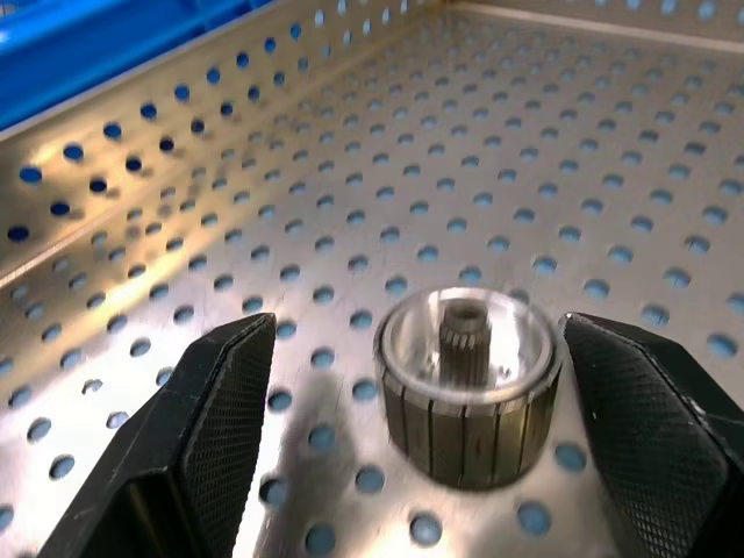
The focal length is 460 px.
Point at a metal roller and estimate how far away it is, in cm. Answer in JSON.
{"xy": [471, 359], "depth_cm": 9.1}
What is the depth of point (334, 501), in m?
0.100
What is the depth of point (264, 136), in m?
0.204
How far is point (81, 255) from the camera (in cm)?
16.9
